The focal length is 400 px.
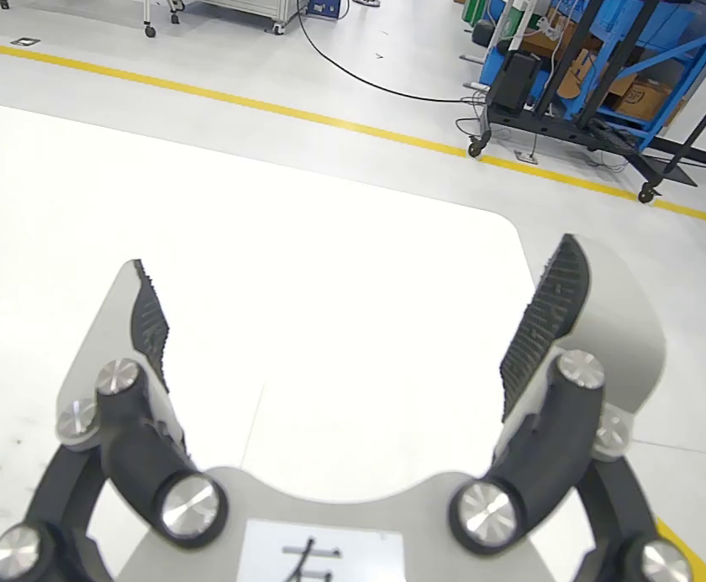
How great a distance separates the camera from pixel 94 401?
0.261ft

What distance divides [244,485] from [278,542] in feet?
0.034

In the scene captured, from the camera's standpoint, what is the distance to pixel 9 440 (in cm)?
24.8

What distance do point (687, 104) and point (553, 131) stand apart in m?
1.036

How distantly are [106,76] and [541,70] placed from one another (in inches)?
97.80

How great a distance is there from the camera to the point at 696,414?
129.0 centimetres

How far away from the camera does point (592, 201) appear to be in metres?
2.025

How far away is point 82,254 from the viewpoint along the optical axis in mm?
342

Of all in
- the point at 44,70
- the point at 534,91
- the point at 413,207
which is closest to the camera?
the point at 413,207

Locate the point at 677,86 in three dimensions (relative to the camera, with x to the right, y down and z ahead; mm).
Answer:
(1909, -1183, 2246)

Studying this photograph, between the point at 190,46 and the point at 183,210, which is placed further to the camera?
the point at 190,46

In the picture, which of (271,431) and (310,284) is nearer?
(271,431)

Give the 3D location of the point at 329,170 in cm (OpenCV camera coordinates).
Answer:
(-8.2, -55.8, 181.9)

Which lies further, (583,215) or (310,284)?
(583,215)

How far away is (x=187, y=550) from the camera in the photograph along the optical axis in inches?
2.26

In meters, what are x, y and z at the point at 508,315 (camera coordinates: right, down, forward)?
(0.158, 0.023, 0.413)

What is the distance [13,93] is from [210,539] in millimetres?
2504

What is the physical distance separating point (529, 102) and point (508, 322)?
238.4cm

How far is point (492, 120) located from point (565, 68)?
0.438 m

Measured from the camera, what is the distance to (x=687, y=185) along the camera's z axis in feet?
7.819

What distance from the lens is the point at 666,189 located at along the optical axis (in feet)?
7.462

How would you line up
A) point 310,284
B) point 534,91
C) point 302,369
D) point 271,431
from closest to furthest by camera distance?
point 271,431 → point 302,369 → point 310,284 → point 534,91

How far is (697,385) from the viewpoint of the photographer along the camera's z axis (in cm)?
136.6
